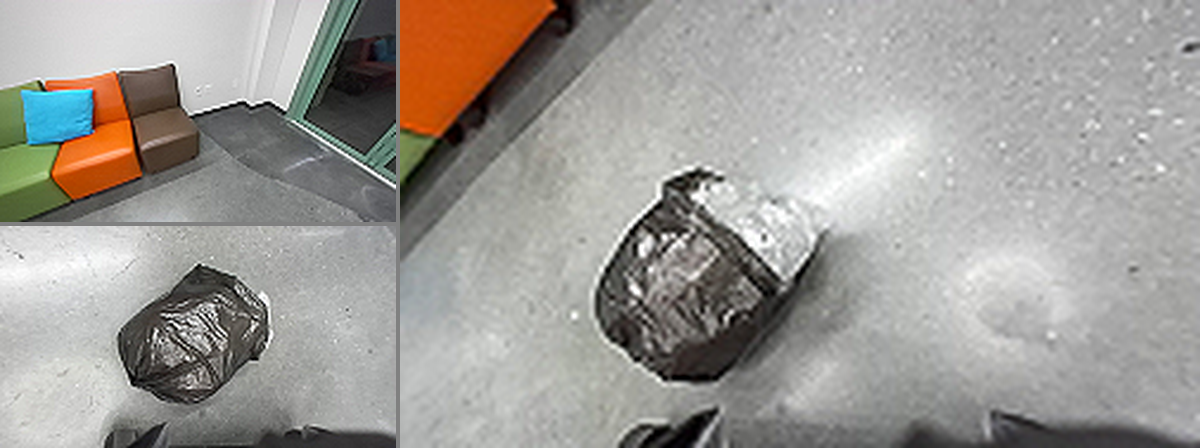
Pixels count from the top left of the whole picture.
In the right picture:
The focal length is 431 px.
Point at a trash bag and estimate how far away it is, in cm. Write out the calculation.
Position in the image: (678, 293)
Endpoints: (643, 358), (757, 188)
Size in the image = sqrt((757 - 643)^2 + (358 - 188)^2) = 205 px
Real size ≈ 29.2 cm
Distance from the camera = focal length * real size / size in the image = 431 * 29.2 / 205 = 61.4 cm
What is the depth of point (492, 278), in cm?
117.4
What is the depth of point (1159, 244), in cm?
52.9
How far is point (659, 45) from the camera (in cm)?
100.4
